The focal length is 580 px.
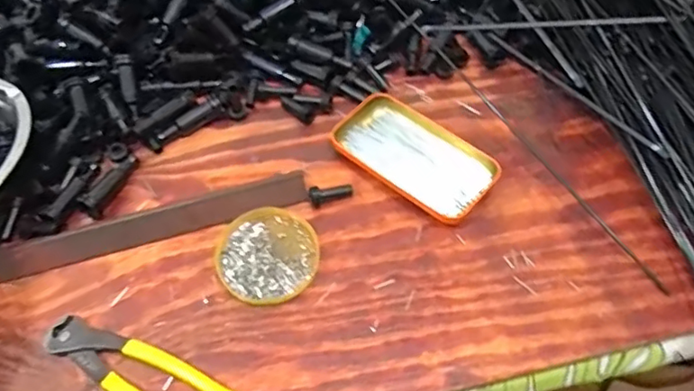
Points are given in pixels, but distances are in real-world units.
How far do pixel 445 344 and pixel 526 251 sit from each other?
0.108 meters

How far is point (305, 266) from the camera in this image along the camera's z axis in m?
0.478

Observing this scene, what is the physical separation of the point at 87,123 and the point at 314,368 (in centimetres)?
30.8

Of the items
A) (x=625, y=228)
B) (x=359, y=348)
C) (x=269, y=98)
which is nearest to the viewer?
(x=359, y=348)

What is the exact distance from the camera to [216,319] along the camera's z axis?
1.513 feet

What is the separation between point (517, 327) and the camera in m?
0.447

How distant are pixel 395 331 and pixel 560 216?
17.6cm

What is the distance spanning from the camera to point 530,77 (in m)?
0.588

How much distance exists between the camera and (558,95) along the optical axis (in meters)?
0.575

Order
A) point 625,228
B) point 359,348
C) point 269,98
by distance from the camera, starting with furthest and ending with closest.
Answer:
1. point 269,98
2. point 625,228
3. point 359,348

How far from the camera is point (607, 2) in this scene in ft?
1.761

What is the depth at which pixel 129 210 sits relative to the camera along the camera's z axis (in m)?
0.524

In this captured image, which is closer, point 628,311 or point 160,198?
point 628,311

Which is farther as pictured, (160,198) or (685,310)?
(160,198)

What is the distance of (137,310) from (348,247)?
179 millimetres

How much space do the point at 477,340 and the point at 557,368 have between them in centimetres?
6.4

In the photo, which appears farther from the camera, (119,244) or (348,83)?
(348,83)

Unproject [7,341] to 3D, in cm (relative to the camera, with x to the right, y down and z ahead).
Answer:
(-27.0, 11.7, 46.4)

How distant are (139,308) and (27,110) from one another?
0.742 feet

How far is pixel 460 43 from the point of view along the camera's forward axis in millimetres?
603

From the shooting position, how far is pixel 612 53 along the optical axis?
19.78 inches

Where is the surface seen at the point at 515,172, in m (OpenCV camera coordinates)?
(0.151, -0.021, 0.523)

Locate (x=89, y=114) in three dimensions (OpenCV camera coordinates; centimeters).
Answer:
(-24.3, -7.6, 55.0)
